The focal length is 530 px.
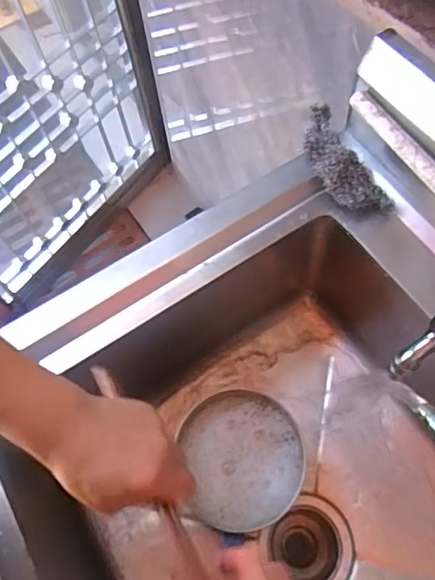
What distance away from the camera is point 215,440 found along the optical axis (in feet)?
2.111

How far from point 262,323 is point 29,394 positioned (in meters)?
0.405

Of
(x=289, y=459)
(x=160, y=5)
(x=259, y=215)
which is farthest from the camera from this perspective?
(x=160, y=5)

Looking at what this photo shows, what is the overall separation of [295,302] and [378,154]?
252 millimetres

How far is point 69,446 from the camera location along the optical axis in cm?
39.5

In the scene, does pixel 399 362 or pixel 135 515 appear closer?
pixel 399 362

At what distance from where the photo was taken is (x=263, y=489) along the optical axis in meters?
0.625

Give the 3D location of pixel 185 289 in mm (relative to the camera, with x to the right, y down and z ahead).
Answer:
(-33, -2, 544)

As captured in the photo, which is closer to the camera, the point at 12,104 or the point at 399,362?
the point at 399,362

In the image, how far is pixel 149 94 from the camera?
4.382 ft

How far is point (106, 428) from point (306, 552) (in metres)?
0.435

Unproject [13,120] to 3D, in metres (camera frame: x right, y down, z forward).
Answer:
(-0.400, -0.335, 1.016)

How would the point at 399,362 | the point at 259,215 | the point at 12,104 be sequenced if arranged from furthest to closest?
the point at 12,104 > the point at 259,215 > the point at 399,362

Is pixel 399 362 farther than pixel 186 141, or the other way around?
pixel 186 141

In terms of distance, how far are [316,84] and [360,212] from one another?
207 millimetres

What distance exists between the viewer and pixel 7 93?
0.965 meters

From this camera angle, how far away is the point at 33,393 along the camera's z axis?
1.280 ft

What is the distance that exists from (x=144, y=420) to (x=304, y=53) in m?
0.484

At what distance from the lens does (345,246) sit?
0.729 m

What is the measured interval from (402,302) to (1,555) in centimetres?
54.7

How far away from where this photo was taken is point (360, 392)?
1.888 ft

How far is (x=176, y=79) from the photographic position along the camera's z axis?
130.7 cm

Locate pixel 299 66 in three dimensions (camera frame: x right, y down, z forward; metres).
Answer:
(0.108, -0.294, 0.661)
